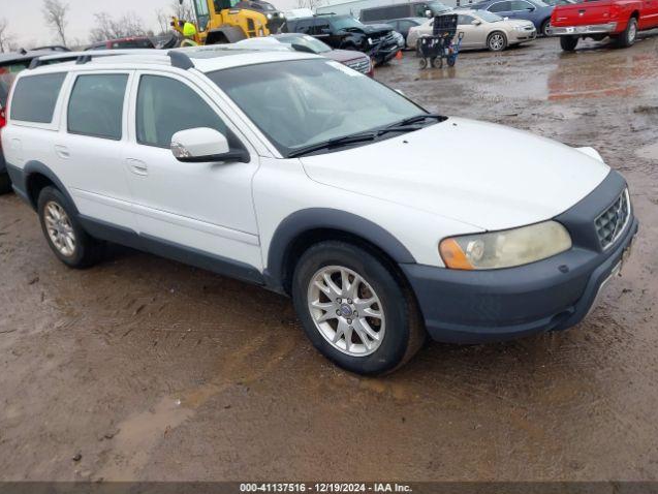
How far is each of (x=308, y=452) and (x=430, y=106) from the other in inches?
376

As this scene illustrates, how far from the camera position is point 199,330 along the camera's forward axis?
371 cm

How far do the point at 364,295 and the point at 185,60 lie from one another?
1.85 m

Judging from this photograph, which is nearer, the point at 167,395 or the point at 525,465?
the point at 525,465

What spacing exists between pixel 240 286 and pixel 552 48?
17397 millimetres

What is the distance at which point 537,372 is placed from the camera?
2.95 m

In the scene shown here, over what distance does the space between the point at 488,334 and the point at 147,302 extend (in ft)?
8.72

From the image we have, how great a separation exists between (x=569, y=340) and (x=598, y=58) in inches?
540

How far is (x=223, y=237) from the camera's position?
3.33 metres

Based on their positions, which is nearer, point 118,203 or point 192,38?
point 118,203

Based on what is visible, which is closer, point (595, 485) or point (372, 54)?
point (595, 485)

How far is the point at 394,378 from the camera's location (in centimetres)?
302

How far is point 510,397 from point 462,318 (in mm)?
587

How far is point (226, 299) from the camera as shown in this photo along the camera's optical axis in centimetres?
410

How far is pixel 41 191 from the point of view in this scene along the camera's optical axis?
4.80 m

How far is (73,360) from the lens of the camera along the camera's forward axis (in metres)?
3.50

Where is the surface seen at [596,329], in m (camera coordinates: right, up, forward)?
(1.55, -0.48, 3.26)

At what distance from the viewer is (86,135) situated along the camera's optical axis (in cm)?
415

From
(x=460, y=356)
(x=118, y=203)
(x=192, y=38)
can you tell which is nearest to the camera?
(x=460, y=356)

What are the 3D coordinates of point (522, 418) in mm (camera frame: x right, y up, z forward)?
(911, -806, 2650)

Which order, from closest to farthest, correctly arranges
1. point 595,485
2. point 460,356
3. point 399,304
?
point 595,485 → point 399,304 → point 460,356

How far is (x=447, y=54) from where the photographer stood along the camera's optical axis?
54.9 feet

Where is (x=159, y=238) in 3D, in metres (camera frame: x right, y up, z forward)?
(-1.14, 0.06, 3.78)
